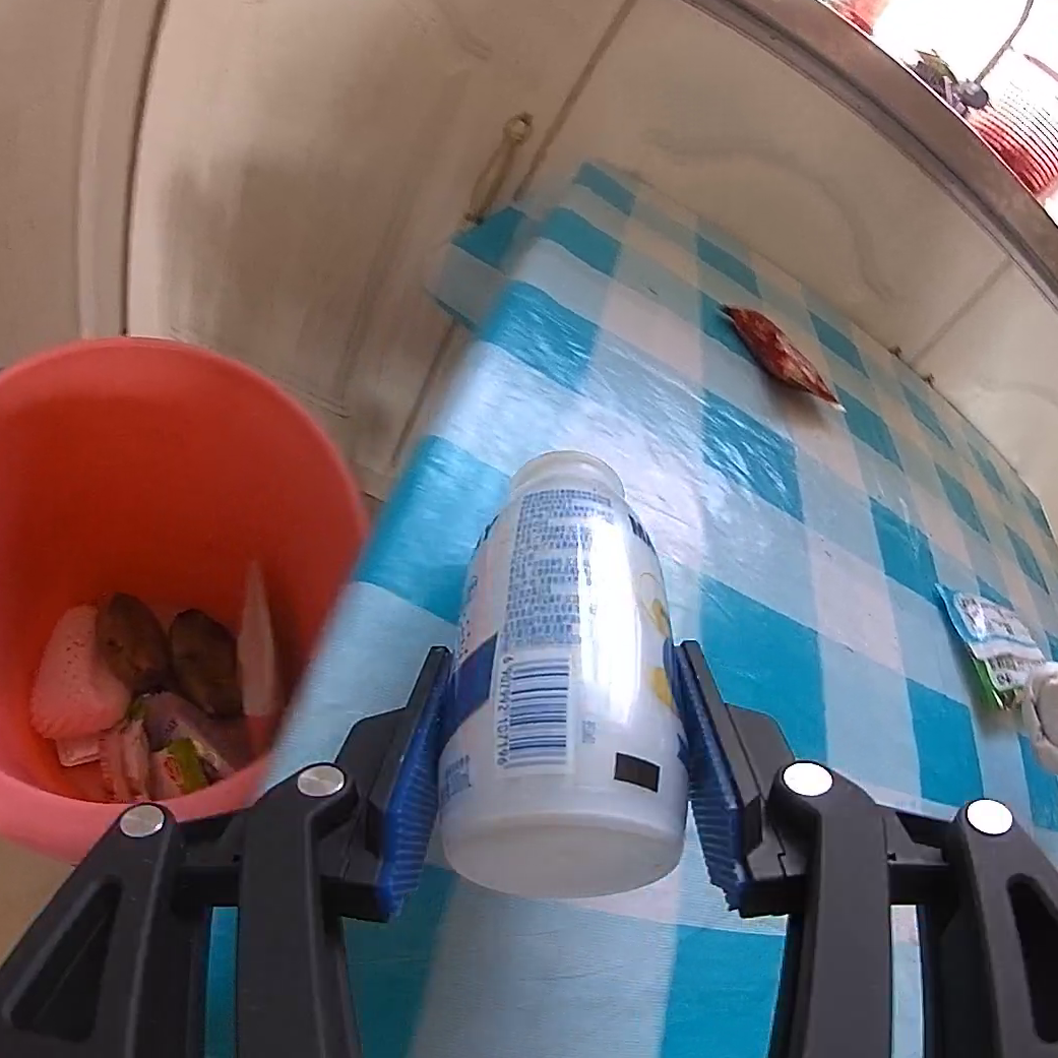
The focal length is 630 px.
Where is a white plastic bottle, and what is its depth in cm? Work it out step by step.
Position in the image: (564, 654)
Opposite edges: (455, 672), (668, 678)
Size in the image = √((668 - 455)² + (678 - 672)²) = 213 px
Actual size ≈ 3.5 cm
Distance = focal length · actual size / size in the image = 630 · 3.5 / 213 = 10.4 cm
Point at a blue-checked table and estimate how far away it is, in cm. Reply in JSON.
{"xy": [829, 571], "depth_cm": 24.5}
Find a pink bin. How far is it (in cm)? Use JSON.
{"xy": [108, 571], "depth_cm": 32.7}
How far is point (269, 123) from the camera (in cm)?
45.2
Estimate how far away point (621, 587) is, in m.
0.11
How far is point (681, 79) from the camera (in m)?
0.40
